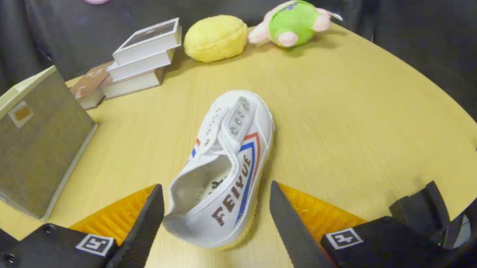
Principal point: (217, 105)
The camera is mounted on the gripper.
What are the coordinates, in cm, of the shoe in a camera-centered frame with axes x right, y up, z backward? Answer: (1.1, -3.3, -21.6)
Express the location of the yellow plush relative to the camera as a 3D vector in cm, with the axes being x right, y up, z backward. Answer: (-0.3, 19.2, -50.3)
